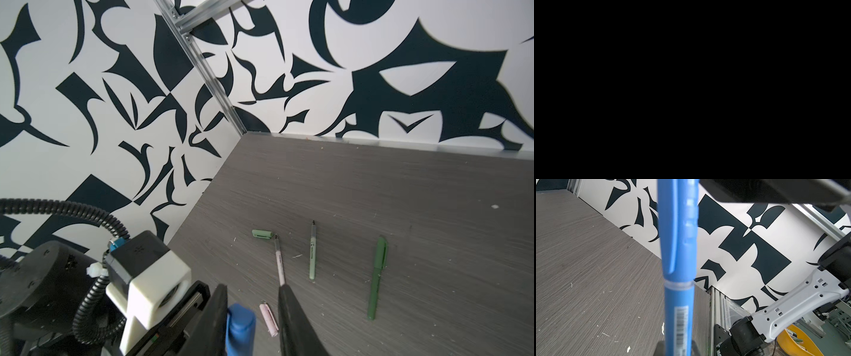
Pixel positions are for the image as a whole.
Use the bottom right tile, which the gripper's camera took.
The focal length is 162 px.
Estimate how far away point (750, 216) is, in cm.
61.0
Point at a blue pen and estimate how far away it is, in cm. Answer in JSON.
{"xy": [678, 311], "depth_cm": 5.9}
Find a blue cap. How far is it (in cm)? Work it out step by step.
Pixel: (677, 207)
Edge pixels: (658, 200), (697, 201)
Apparent size = √((697 − 658)² + (201 − 200)²) = 39 px
Physical size ≈ 1.2 cm
Distance from the camera = focal length × physical size ÷ apparent size = 162 × 1.2 ÷ 39 = 5.0 cm
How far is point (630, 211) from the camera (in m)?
0.702
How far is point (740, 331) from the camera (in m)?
0.421
